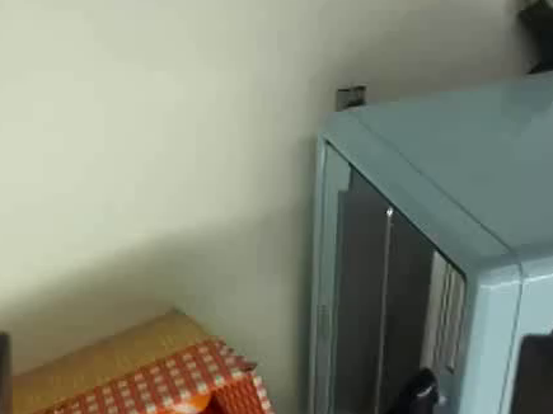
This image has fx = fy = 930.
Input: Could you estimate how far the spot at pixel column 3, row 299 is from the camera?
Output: 0.569 metres.
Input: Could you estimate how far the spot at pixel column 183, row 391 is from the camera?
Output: 0.534 metres.
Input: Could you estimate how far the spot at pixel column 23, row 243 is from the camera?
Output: 0.555 metres.
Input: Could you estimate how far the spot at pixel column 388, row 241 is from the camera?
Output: 0.512 metres.
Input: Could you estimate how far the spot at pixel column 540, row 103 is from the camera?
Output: 0.574 metres.
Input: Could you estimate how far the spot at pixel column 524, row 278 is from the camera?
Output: 0.427 metres.
